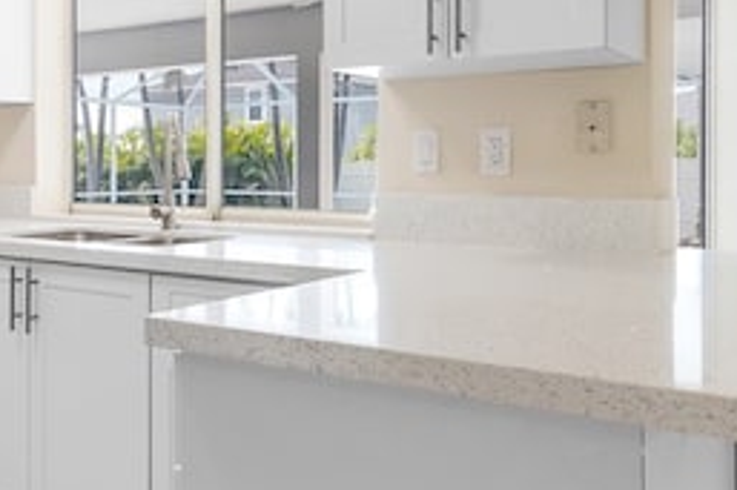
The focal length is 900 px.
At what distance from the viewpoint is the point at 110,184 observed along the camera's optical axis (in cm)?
369

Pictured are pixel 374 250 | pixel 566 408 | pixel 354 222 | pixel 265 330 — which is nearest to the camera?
pixel 566 408

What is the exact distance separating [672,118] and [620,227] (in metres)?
0.32

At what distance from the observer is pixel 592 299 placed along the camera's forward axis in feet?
4.80

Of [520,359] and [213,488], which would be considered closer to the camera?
[520,359]

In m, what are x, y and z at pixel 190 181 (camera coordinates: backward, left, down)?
(-3.42, 0.69, -0.25)

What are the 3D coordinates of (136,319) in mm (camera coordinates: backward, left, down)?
(-2321, 609, 191)

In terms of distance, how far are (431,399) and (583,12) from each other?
1.22 metres

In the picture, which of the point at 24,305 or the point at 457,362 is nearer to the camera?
the point at 457,362

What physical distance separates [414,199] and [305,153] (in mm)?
787

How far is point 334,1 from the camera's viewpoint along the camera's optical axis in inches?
88.5

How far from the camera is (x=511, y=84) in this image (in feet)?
7.89

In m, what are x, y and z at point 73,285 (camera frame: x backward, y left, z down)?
(-2.44, 0.82, 0.11)

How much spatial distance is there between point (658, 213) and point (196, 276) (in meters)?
1.12

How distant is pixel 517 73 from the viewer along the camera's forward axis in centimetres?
239

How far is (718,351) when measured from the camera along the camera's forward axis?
1071 mm

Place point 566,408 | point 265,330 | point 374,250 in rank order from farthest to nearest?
point 374,250
point 265,330
point 566,408

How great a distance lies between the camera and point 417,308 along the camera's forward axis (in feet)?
4.42

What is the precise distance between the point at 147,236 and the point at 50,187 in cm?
75

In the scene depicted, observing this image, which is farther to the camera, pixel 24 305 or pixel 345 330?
pixel 24 305

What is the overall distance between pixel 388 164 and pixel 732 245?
210cm

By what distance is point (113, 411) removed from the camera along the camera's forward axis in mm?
2373

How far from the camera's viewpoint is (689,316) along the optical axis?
1305mm
